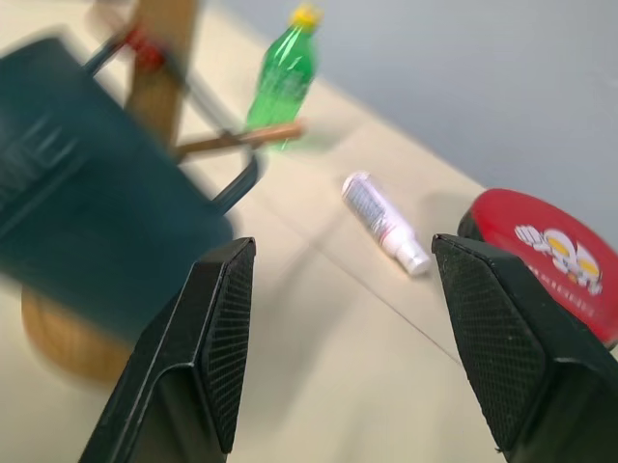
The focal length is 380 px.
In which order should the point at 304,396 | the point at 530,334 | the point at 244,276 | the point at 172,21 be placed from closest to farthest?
the point at 530,334
the point at 244,276
the point at 172,21
the point at 304,396

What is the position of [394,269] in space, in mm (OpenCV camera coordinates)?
(90, 39, 379)

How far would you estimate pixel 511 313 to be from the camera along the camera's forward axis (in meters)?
0.066

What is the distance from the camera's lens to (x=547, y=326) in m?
0.061

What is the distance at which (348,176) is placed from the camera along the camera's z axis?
0.485m

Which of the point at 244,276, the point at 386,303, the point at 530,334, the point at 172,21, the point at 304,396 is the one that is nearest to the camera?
the point at 530,334

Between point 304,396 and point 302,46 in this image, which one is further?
point 302,46

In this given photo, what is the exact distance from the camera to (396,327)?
1.051 feet

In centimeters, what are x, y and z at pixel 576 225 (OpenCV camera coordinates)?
(33.1, -0.6, 45.8)

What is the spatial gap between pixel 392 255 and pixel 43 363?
0.292m

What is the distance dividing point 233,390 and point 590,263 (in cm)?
45.3

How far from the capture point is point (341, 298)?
0.326m

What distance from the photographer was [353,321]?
1.014ft

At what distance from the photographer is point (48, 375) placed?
8.31 inches

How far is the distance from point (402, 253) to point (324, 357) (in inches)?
5.65

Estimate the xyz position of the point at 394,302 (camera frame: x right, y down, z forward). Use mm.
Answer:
(81, 65, 344)

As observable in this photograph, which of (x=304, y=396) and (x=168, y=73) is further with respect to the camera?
(x=304, y=396)

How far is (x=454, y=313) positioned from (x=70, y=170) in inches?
4.39

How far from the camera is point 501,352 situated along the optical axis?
0.069 m

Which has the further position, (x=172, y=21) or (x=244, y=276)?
(x=172, y=21)

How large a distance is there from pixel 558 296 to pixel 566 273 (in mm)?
48

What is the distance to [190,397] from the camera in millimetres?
60

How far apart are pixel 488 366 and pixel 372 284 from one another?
28.1cm
